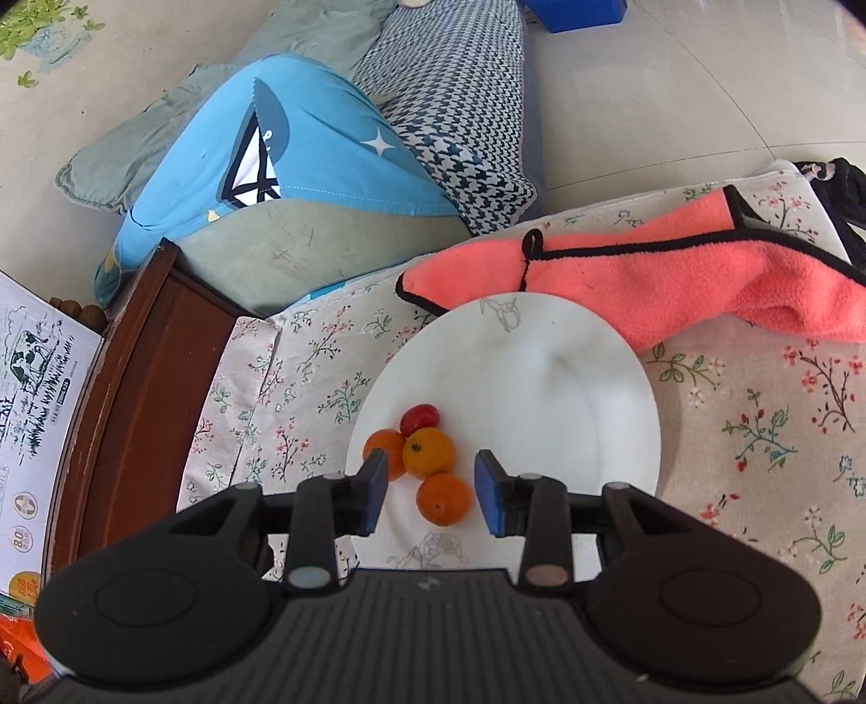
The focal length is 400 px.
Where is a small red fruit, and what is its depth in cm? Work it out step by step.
Position in the image: (420, 416)
Opposite edges: (399, 426), (438, 411)
Size in pixels = √((438 - 399)² + (426 - 411)²) = 42 px
Physical size ≈ 2.6 cm
Distance from the camera = focal length × physical size / size in pixels = 400 × 2.6 / 42 = 24.8 cm
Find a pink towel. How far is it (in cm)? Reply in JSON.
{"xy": [677, 271], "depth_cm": 16.6}
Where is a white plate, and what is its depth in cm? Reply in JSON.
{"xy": [569, 379], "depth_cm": 21.1}
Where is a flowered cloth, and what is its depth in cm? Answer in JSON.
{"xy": [758, 434], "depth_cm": 14.7}
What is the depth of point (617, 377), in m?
0.188
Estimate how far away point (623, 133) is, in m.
0.712
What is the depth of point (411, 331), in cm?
32.0
